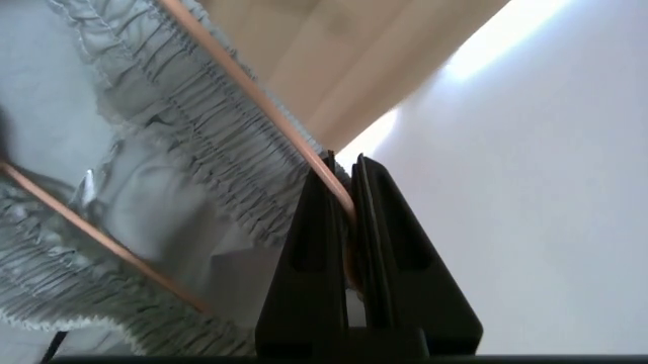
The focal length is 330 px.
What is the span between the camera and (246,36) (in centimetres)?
77.0
